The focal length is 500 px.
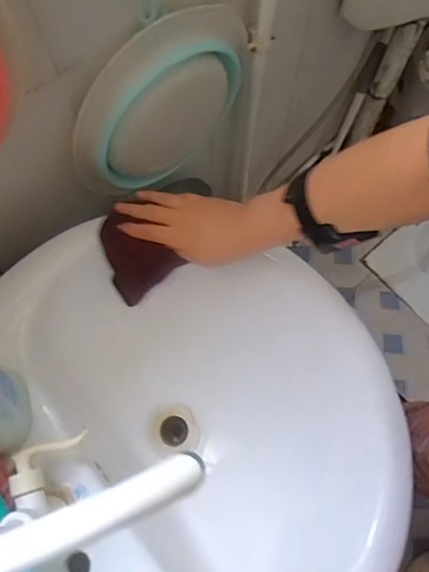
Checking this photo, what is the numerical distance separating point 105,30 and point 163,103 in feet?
0.521

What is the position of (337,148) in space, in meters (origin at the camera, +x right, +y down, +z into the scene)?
(0.298, -0.339, 1.214)

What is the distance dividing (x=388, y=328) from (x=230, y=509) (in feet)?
2.238

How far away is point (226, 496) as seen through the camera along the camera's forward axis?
0.599 m

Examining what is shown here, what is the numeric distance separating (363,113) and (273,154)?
0.984 feet

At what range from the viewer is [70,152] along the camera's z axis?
24.56 inches

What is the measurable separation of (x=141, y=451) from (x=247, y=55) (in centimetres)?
53.9

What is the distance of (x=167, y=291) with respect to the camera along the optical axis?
66.9 cm

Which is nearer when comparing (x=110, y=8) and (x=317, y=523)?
(x=317, y=523)

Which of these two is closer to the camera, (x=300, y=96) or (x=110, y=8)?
(x=110, y=8)

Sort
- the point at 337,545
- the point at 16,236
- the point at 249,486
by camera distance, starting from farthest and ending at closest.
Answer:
the point at 16,236, the point at 249,486, the point at 337,545

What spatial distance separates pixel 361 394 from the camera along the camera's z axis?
0.614 meters

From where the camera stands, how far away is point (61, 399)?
0.626m

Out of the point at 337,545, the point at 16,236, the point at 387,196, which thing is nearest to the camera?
the point at 387,196

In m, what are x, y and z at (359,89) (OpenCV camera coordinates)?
(0.303, -0.414, 1.041)

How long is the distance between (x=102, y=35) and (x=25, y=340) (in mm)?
429

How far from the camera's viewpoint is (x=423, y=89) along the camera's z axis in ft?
3.428

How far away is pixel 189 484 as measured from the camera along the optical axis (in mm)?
285

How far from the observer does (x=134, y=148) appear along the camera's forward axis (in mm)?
671

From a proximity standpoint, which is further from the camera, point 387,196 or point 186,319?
point 186,319

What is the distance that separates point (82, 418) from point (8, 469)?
136 mm

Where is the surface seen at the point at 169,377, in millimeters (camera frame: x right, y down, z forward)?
(-62, 122, 680)

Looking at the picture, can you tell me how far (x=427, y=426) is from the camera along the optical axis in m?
0.768
